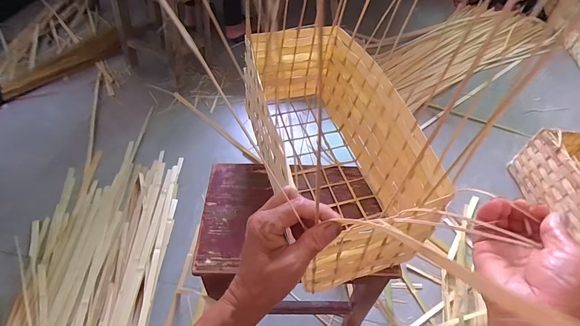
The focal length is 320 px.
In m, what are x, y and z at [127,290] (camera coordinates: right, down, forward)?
(-0.408, 0.321, 0.800)

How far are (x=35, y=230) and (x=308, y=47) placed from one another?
2.994 feet

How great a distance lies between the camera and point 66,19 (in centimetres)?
156.0

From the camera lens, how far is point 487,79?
1.451 meters

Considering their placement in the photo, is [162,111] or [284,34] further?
[162,111]

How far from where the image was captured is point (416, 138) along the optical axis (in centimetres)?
46.0

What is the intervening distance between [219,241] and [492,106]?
1.363m

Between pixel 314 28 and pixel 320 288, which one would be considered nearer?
pixel 320 288

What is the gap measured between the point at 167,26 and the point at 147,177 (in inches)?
21.91

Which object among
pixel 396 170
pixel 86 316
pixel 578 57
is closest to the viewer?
pixel 396 170

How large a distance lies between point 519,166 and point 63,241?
1.443m

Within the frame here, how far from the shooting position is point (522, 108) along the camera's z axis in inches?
54.42

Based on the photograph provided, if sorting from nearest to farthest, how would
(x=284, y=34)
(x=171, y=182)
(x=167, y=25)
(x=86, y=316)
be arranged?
(x=284, y=34)
(x=86, y=316)
(x=171, y=182)
(x=167, y=25)

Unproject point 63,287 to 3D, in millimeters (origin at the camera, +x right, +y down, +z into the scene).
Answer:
(-598, 330, 844)

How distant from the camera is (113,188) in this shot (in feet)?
3.331

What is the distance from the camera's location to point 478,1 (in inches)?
77.79

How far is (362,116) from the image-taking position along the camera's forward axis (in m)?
0.606

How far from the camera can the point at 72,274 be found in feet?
2.829

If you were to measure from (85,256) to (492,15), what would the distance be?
240.3cm

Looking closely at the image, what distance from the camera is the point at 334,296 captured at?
2.675 feet

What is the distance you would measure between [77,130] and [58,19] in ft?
2.035

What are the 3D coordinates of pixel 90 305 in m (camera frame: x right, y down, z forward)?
(-0.499, 0.357, 0.798)
